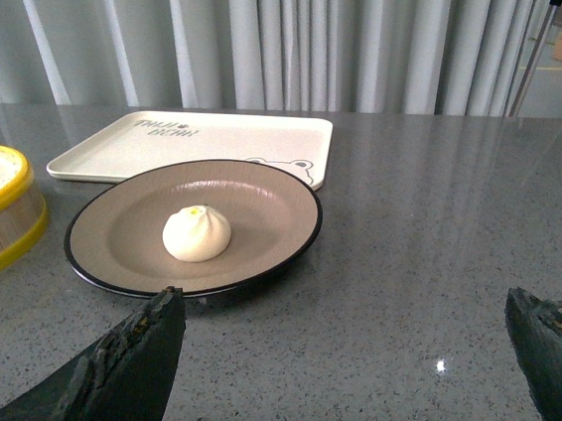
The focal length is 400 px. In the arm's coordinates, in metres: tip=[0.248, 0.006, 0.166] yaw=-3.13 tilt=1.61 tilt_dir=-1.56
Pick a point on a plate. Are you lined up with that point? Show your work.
Plate: pixel (113, 245)
Where the gripper would land if lowered straight down: below the image
Error right in the image ≈ -0.182 m
Error up in the image ≈ 0.213 m
Image right, in the arm's axes = (cos(yaw), sin(yaw)) = (cos(-3.13), sin(-3.13)) = (-1.000, -0.012)
Image up, in the arm's axes = (-sin(yaw), cos(yaw)) = (0.012, -1.000)
Move = error right × image right + error up × image up = -0.182 × (-1.000, -0.012) + 0.213 × (0.012, -1.000) = (0.185, -0.211) m
Goal = tip + move = (0.248, 0.006) + (0.185, -0.211) = (0.433, -0.205) m
Distance to move = √(0.185² + (-0.211)²) = 0.281 m
Lined up (within 0.02 m)? 0.281 ≥ 0.02, so no
